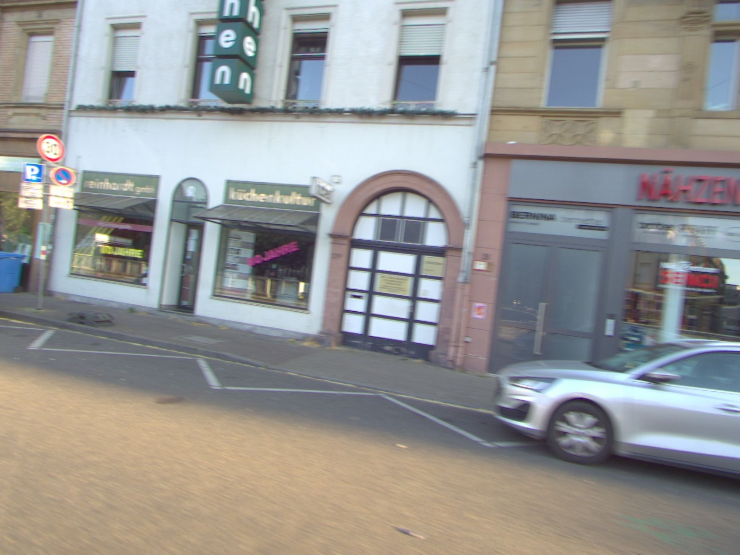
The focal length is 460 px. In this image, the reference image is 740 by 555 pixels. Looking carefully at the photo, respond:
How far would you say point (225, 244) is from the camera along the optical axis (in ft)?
39.2

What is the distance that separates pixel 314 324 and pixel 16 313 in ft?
20.9

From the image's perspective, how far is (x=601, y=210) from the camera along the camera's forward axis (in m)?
8.87

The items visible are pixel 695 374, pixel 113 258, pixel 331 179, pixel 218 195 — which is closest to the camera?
pixel 695 374

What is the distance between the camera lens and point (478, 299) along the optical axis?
31.2 ft

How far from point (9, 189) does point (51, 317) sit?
246 inches

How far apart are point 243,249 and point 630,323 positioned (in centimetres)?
1004

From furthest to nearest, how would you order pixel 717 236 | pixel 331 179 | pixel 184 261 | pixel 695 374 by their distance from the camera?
pixel 184 261 > pixel 331 179 > pixel 717 236 > pixel 695 374

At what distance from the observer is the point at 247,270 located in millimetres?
11944

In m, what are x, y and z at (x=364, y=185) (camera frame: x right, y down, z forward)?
(-0.10, -2.01, 10.44)

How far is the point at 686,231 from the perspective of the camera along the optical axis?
8.48 m

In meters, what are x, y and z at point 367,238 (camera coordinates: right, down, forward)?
(-0.05, -0.88, 10.65)

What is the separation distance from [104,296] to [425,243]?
8943 mm

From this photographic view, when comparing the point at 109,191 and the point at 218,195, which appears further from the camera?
the point at 109,191

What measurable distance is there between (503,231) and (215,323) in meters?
7.28

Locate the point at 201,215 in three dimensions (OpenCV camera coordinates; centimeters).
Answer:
(-386, -136, 1078)

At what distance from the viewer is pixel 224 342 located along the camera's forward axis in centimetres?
962

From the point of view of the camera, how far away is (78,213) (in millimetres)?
13366

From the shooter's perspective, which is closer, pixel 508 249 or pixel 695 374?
pixel 695 374

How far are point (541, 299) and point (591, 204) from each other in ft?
6.69

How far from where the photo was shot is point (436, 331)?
992 cm

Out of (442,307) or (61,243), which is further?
(61,243)

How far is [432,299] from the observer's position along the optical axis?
1005cm
